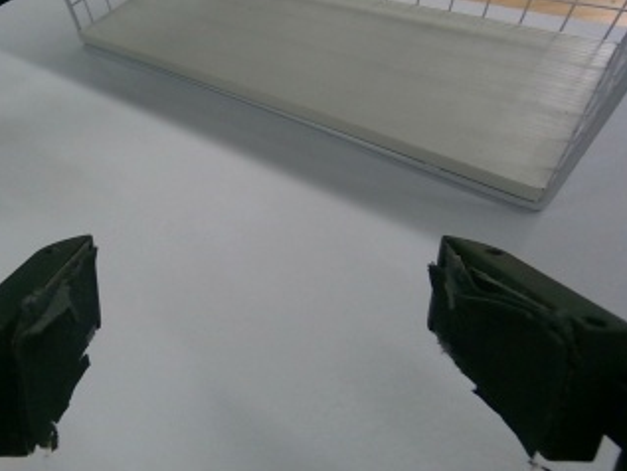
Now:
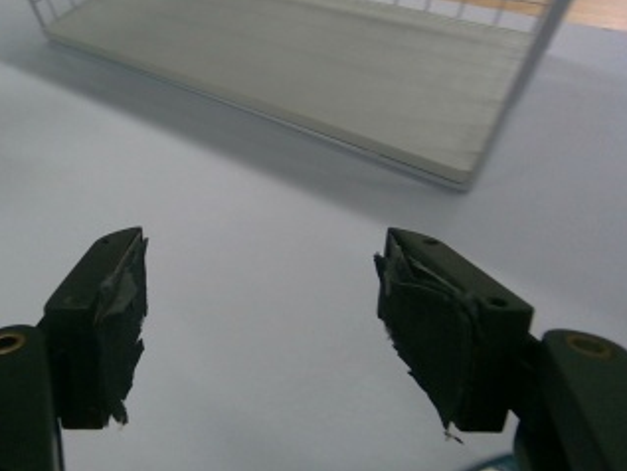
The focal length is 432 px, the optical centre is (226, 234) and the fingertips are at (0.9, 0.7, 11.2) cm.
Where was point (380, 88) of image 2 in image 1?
[438, 97]
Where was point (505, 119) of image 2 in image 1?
[586, 134]
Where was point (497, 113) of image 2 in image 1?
[574, 127]
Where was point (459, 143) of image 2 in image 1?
[531, 158]
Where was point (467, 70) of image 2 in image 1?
[535, 79]
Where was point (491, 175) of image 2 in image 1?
[569, 193]
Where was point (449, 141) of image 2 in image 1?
[520, 156]
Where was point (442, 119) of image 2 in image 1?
[510, 132]
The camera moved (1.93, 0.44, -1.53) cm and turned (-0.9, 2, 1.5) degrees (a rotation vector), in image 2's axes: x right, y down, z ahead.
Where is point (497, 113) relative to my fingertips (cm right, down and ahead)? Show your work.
In image 1: (574, 127)
Lens distortion: small
Without the rotation = (574, 127) rotated by (0.9, -2, -1.5) degrees = (548, 114)
Shift in x = 548 − 497 = 51 px
Pixels from centre = 548 − 226 = 322 px
Depth = (focal length × move right − pixels from centre × move ahead) ÷ shift = (432 × 1.93 − 322 × (-1.53)) ÷ 51 = (833.76 − (-492.66)) ÷ 51 = 1326.42 ÷ 51 = 26.0 cm
Right of the camera ≈ 16.4 cm
Down from the camera ≈ -7.4 cm
Offset = (right, down, depth) − fingertips = (16.4, -7.4, 26.0) − (0.9, 0.7, 11.2) = (15.5, -8.1, 14.8) cm
Would the fingertips close on that exact spot? no
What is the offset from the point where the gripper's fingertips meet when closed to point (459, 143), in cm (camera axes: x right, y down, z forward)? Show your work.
In image 1: (531, 158)
Lens distortion: small
Without the rotation = (531, 158) rotated by (0.9, -2, -1.5) degrees = (508, 145)
Shift in x = 508 − 459 = 49 px
Pixels from centre = 508 − 226 = 282 px
Depth = (focal length × move right − pixels from centre × move ahead) ÷ shift = (432 × 1.93 − 282 × (-1.53)) ÷ 49 = (833.76 − (-431.46)) ÷ 49 = 1265.22 ÷ 49 = 25.8 cm
Right of the camera ≈ 14.1 cm
Down from the camera ≈ -5.5 cm
Offset = (right, down, depth) − fingertips = (14.1, -5.5, 25.8) − (0.9, 0.7, 11.2) = (13.2, -6.2, 14.6) cm
Would the fingertips close on that exact spot? no
